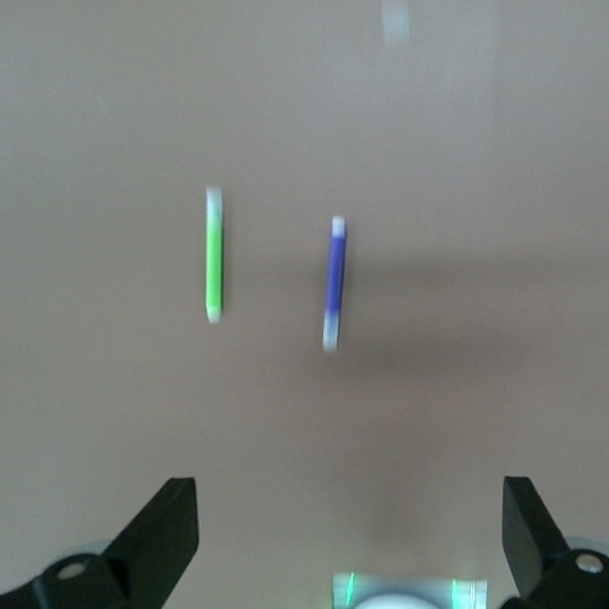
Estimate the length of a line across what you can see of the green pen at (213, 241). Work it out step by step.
Real size ≈ 14.6 cm
Edge pixels: (213, 187), (213, 322)
Apparent size = 322 - 187 = 135 px
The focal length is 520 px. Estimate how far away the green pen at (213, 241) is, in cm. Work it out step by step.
Distance from the camera = focal length × real size / apparent size = 520 × 14.6 / 135 = 56.2 cm
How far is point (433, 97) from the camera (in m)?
0.483
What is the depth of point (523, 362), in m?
0.553
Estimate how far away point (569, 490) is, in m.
0.580
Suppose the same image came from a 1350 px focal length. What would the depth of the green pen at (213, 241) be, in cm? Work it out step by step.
Distance from the camera = focal length × real size / apparent size = 1350 × 14.6 / 135 = 146.0 cm
